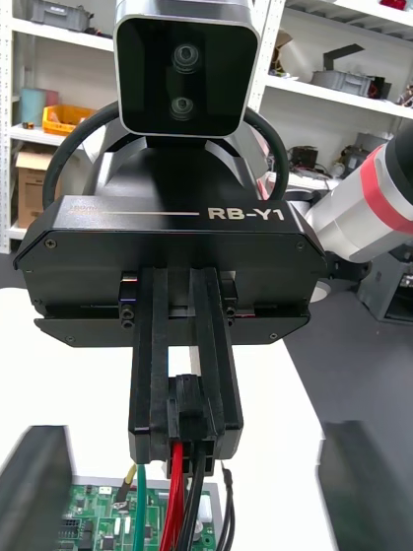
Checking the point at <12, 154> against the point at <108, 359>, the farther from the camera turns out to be the point at <12, 154>.
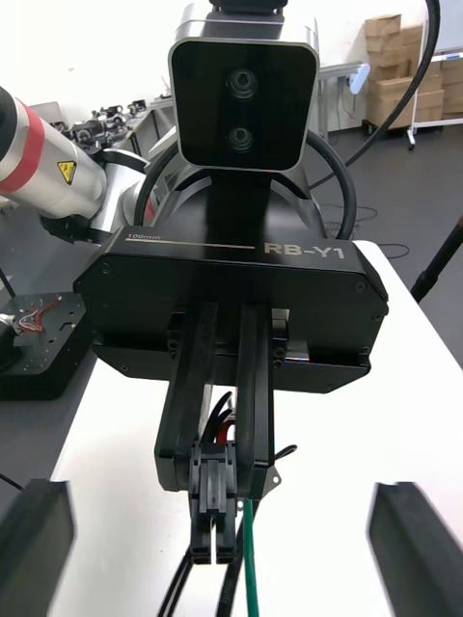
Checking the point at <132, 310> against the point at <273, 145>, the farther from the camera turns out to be the point at <132, 310>.
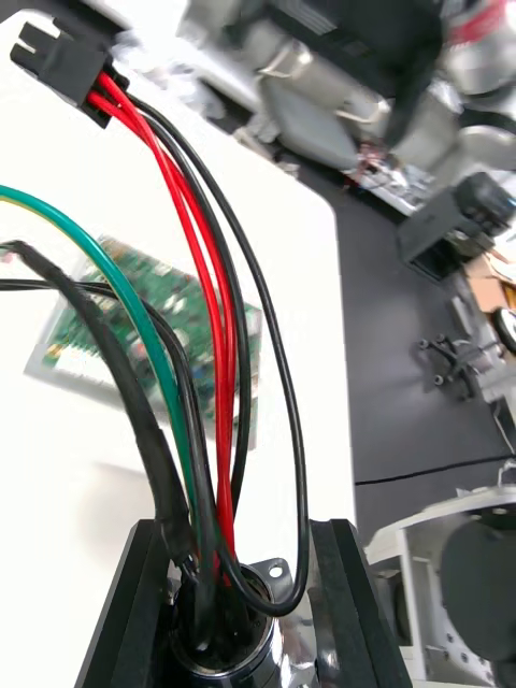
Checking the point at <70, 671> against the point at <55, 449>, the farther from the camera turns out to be the point at <55, 449>.
